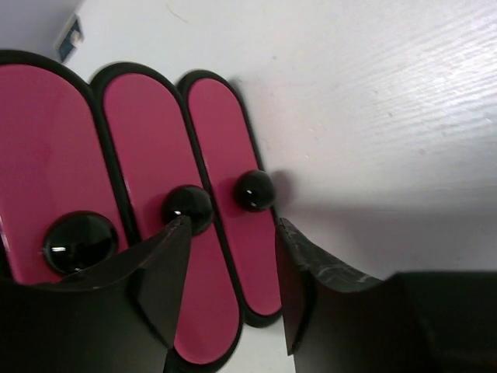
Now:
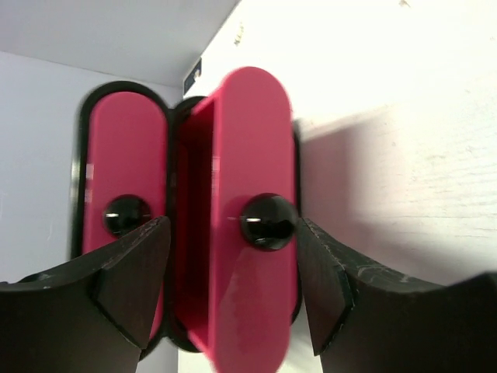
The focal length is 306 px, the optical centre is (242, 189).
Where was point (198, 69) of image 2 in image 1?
[76, 31]
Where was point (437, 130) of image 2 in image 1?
[447, 97]
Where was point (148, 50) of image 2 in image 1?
out of view
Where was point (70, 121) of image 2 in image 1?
out of view
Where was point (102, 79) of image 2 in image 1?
out of view
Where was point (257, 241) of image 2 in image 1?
moved
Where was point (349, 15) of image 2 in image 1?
out of view
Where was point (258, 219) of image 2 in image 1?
moved
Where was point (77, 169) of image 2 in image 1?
out of view
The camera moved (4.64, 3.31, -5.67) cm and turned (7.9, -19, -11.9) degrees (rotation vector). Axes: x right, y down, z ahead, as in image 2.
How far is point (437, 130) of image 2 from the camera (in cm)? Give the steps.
Same point in image 1: (447, 97)
Lens distortion: small
Without the rotation = (447, 97) rotated by (-7.9, 19, 11.9) degrees = (653, 188)
Parallax in x = 653 - 437 = 216 px
Pixels from centre = 653 - 242 = 411 px
Depth = (focal length · move right - pixels from centre · move ahead) / parallax = (306 · 4.64 - 411 · (-5.67)) / 216 = (1419.84 - (-2330.37)) / 216 = 3750.21 / 216 = 17.4 cm
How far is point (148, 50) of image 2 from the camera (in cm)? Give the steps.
Same point in image 1: out of view, so can't triangulate
Depth by eye ≈ 56.6 cm
